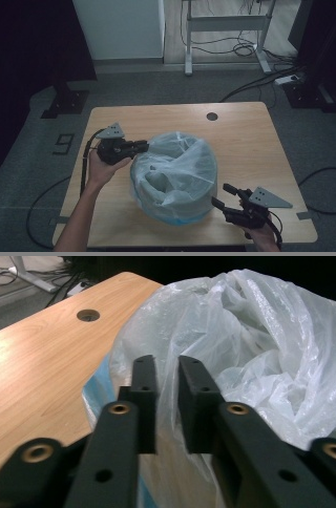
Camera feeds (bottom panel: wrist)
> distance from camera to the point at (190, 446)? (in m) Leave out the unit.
0.087
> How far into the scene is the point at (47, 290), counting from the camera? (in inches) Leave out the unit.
64.1
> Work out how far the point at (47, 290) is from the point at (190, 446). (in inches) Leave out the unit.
75.6
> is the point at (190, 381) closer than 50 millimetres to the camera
no
